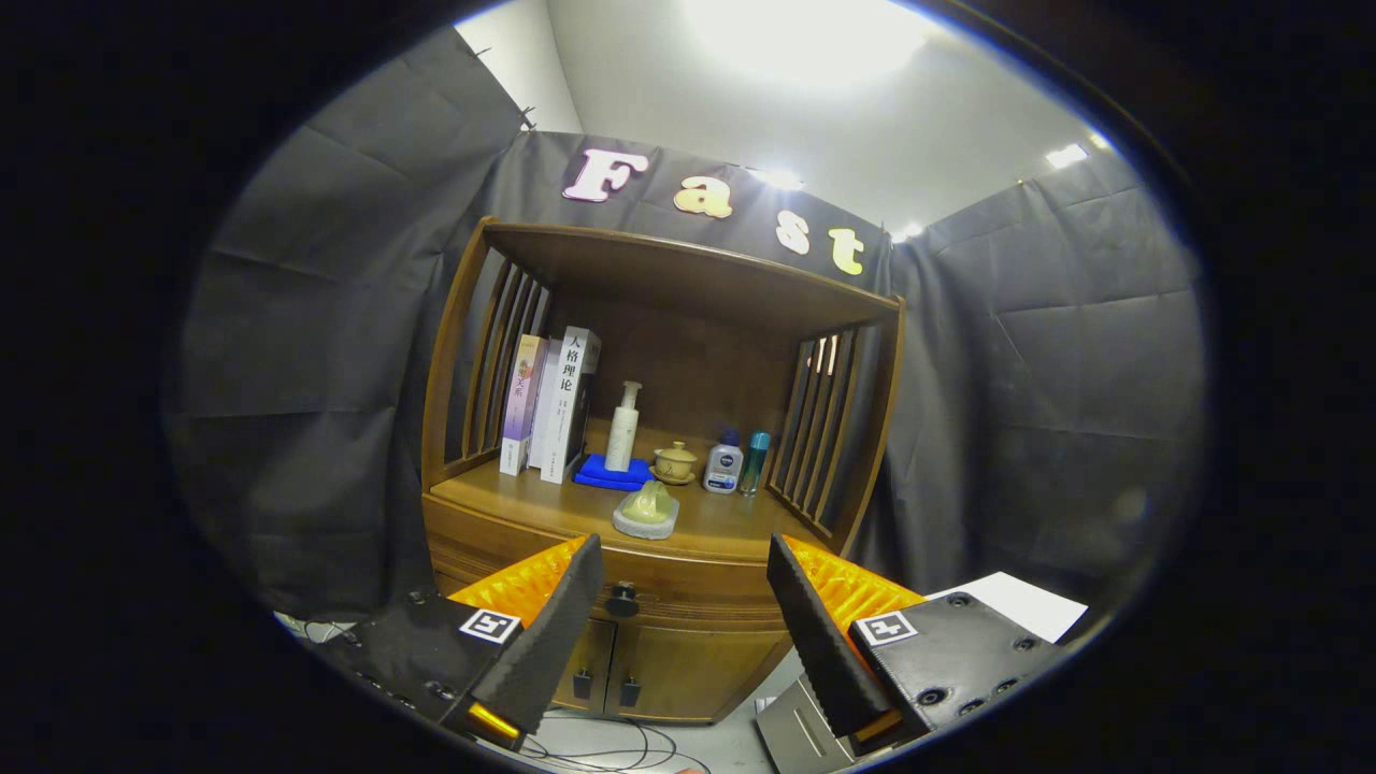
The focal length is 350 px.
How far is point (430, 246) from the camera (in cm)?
71.7
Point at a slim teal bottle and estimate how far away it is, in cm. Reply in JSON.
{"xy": [757, 449], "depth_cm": 62.8}
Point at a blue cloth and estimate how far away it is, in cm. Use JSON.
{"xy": [595, 476], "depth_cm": 52.6}
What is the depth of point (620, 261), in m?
0.424
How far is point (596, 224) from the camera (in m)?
1.153
